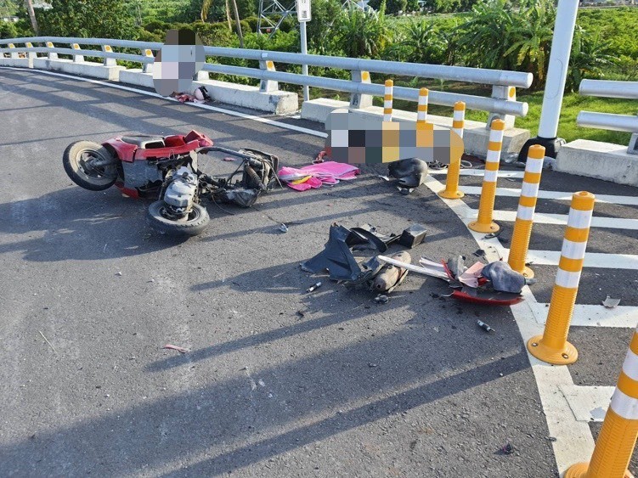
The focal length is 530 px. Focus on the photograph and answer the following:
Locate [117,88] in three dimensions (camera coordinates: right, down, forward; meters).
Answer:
(-5.98, -4.46, 15.70)

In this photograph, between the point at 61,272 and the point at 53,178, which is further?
the point at 53,178

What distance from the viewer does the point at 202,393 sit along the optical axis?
12.0ft

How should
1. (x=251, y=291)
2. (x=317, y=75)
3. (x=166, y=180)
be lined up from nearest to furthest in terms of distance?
1. (x=251, y=291)
2. (x=166, y=180)
3. (x=317, y=75)

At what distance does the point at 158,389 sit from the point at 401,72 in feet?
25.0

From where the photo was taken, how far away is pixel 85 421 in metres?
3.42

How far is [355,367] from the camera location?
12.7ft

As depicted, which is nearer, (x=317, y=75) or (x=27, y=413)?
(x=27, y=413)

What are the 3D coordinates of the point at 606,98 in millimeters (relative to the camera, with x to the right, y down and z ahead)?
(6847, -3343, 12609)

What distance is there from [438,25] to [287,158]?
53.1ft

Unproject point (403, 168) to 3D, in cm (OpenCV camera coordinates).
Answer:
(121, -100, 750)

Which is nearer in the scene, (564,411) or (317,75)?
(564,411)

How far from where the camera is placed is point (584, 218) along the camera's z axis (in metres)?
3.40

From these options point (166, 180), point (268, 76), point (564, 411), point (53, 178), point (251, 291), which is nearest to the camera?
point (564, 411)

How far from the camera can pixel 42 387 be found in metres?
3.73

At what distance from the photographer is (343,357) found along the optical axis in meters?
3.99

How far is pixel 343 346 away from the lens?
13.5ft

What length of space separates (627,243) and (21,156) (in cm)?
923

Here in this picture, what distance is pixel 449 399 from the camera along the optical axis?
3570mm

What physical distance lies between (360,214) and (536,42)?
8011 mm

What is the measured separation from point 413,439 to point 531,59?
1107cm

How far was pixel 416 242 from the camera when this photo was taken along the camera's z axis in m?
5.68

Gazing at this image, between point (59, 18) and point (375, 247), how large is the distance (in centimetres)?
3600
